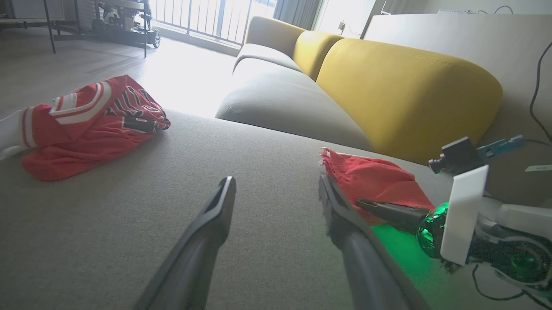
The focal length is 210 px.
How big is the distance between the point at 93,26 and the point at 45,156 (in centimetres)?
279.6

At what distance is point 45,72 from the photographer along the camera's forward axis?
121.2cm

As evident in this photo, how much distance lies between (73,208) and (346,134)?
0.695 meters

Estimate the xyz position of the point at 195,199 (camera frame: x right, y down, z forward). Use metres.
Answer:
(-0.099, 0.064, 0.261)

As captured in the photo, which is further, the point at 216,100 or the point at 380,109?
the point at 216,100

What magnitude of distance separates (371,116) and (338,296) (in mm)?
729

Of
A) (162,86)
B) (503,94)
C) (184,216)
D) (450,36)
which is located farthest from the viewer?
(162,86)

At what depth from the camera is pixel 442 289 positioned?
247 millimetres

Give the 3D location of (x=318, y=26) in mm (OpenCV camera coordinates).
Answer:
(555, -1542, 2633)

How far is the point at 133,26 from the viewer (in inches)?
89.12

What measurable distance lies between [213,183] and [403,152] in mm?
670

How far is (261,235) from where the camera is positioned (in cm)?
24.2

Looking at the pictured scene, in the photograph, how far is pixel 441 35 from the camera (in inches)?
37.39

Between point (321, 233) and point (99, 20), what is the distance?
301.7 centimetres

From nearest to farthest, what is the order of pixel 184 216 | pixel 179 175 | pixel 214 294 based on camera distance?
pixel 214 294
pixel 184 216
pixel 179 175

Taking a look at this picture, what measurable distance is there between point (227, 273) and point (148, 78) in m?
1.791

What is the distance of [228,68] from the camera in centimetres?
248.8

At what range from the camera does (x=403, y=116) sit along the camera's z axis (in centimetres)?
67.5

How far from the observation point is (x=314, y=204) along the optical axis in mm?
303

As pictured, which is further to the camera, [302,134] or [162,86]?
[162,86]

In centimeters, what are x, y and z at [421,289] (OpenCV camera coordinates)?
(17.5, 16.9, 24.0)

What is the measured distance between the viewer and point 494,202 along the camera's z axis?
512mm

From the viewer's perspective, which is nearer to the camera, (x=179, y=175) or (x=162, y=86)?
(x=179, y=175)
